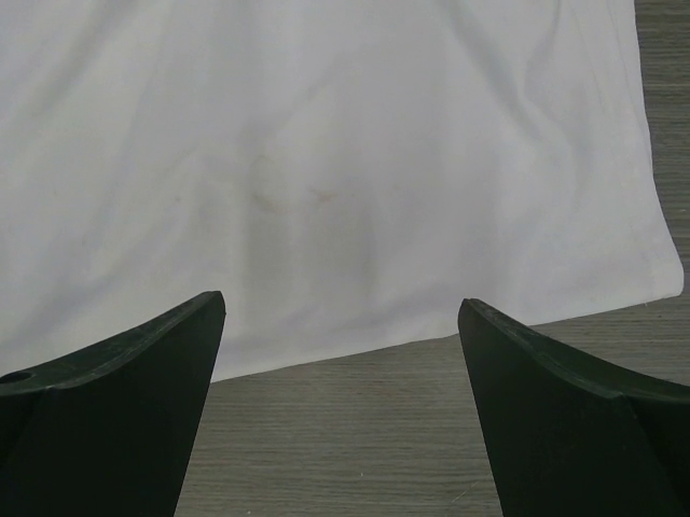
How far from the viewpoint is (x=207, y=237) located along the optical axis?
255mm

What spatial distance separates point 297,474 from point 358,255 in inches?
5.60

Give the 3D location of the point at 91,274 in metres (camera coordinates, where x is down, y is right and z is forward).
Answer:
(0.010, -0.157, 0.257)

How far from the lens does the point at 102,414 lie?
77 mm

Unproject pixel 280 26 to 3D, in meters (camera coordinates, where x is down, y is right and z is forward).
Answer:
(-0.137, -0.039, 0.249)

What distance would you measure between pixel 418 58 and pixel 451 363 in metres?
0.18

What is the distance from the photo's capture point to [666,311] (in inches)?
10.06

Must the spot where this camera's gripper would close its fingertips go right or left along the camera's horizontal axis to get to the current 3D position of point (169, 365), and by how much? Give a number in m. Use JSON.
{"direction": "left", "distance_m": 0.042}

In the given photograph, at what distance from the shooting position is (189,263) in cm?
25.6

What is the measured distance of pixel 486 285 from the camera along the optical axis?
0.26 metres

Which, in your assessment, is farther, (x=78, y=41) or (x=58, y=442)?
(x=78, y=41)

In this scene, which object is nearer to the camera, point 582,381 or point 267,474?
point 582,381

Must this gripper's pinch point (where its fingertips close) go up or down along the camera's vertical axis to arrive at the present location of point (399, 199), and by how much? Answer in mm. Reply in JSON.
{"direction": "up", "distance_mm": 53}

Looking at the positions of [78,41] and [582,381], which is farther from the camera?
[78,41]

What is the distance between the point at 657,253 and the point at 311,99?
229 mm

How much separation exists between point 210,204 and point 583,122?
22.9 centimetres

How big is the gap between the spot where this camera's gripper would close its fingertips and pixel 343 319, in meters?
0.11

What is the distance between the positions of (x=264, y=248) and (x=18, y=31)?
19.5 cm

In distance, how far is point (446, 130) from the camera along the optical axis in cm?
25.1

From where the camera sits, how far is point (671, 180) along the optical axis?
252 millimetres

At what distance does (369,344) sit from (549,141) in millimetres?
163

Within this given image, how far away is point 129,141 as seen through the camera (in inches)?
9.95

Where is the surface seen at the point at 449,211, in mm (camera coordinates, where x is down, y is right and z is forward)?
(-28, 61, 253)

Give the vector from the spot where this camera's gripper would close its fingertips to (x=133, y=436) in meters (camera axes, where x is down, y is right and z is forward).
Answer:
(0.020, -0.042, -0.061)

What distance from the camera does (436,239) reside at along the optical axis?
25.4 cm
